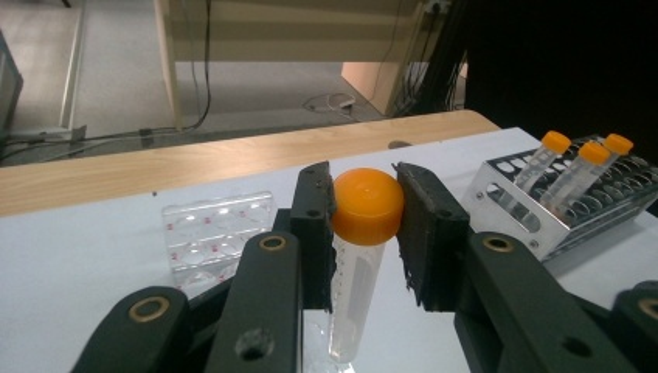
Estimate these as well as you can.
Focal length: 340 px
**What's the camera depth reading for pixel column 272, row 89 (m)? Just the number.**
2.1

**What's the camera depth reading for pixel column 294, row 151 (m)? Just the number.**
0.5

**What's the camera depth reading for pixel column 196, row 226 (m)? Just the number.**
0.2

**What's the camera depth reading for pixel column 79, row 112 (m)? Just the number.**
1.5

